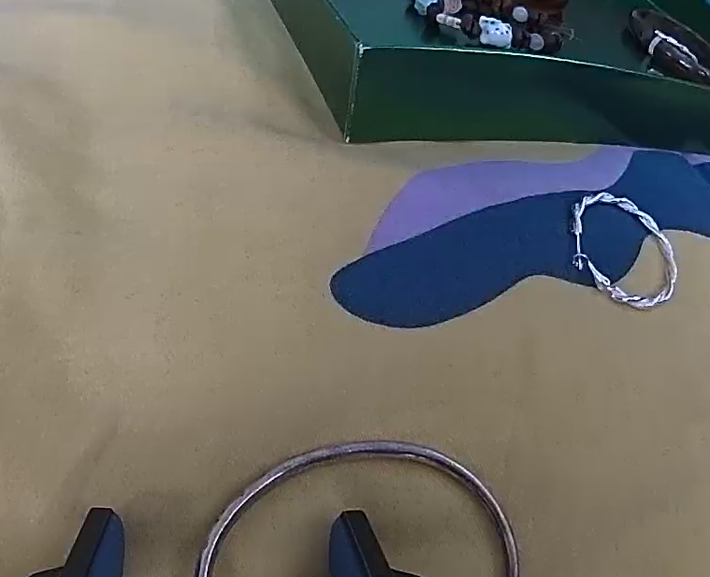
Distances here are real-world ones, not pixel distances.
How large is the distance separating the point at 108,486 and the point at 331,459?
0.154 ft

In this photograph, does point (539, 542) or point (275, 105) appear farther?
point (275, 105)

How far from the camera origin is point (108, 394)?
0.117 metres

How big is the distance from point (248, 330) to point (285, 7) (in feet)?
0.484

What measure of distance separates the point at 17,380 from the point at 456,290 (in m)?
0.109

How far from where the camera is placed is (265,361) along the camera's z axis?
12.9cm

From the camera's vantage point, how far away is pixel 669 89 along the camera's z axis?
0.190 meters

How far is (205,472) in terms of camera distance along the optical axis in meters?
0.111

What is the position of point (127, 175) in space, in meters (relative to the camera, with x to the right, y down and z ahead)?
(-0.065, -0.035, 0.158)

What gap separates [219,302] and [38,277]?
4.8cm

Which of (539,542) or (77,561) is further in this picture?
(539,542)

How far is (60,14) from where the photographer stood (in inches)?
8.48

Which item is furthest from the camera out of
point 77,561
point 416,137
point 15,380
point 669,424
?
point 416,137

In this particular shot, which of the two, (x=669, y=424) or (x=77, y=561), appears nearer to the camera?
(x=77, y=561)

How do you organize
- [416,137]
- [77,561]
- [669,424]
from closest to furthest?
1. [77,561]
2. [669,424]
3. [416,137]

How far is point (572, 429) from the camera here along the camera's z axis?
13.0cm

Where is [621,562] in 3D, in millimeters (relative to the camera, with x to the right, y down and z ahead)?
(64, 58, 111)

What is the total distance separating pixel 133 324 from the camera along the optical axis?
5.06 inches

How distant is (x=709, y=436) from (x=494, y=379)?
0.068m

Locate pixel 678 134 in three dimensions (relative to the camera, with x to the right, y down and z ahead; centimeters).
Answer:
(14.0, -6.8, 21.2)

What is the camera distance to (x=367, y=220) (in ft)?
0.517

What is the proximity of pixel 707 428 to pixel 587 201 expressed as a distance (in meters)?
0.077

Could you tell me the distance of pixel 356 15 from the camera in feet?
0.771
